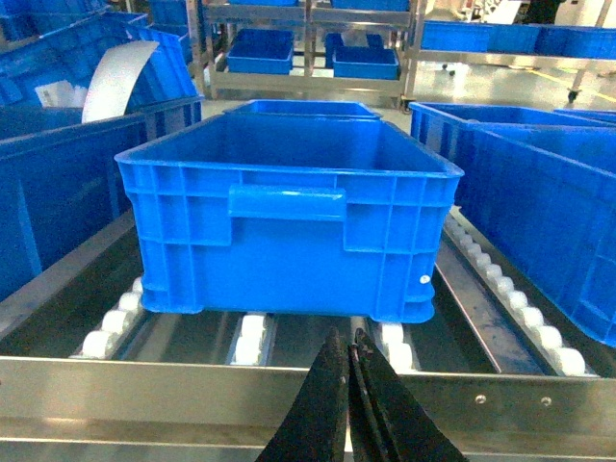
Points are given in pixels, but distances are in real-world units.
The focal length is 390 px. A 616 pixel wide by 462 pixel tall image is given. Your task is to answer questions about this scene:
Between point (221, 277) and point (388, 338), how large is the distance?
18.1 cm

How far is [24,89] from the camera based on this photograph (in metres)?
0.740

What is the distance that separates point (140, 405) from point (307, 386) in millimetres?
317

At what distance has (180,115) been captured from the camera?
93.8 cm

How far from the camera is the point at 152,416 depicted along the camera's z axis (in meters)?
0.338

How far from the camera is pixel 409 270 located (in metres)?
0.380

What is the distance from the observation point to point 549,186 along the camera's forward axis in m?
0.470

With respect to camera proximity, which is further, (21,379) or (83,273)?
(83,273)

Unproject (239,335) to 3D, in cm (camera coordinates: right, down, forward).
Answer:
(-7.9, 9.9, 40.1)

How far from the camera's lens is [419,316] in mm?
404

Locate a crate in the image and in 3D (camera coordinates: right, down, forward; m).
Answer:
(290,221), at (-0.024, -0.017, 0.361)

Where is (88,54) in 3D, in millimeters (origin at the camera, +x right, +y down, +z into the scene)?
(-429, -350, 726)

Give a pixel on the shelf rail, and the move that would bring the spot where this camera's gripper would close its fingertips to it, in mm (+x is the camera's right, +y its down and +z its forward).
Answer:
[145, 390], offset (-151, 104, 223)

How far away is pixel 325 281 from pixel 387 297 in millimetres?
66

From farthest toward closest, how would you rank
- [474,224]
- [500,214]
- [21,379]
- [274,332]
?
1. [474,224]
2. [500,214]
3. [274,332]
4. [21,379]

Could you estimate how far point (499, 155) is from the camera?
603mm

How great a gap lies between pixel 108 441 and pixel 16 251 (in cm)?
22.6

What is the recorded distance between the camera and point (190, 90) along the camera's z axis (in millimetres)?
1034

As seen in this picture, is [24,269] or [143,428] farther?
[24,269]
